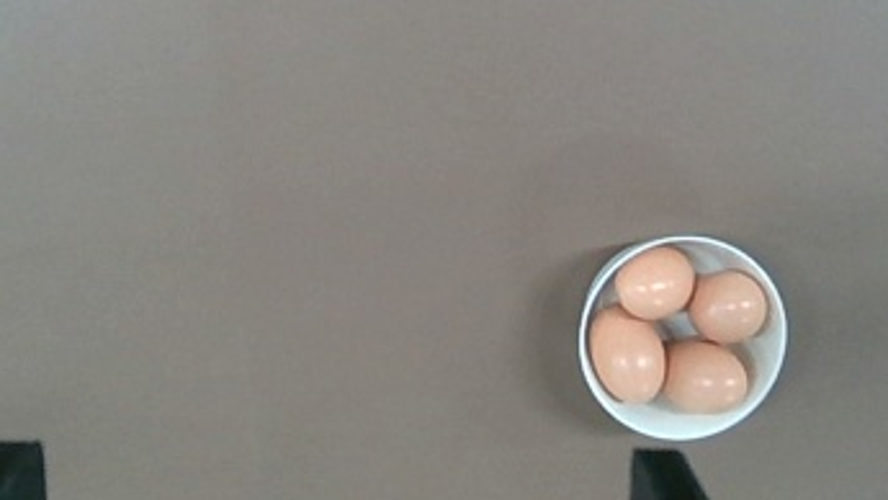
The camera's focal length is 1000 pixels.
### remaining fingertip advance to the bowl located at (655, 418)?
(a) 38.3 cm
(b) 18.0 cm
a

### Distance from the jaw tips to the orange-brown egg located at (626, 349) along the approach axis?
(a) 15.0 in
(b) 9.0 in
a

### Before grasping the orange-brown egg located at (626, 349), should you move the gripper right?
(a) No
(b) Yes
b

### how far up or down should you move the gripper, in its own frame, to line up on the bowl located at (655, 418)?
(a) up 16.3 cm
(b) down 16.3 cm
b

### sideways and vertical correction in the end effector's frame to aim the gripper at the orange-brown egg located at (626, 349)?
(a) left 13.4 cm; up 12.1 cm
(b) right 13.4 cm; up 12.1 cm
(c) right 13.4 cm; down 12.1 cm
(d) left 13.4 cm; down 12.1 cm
c

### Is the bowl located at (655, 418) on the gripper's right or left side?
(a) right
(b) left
a

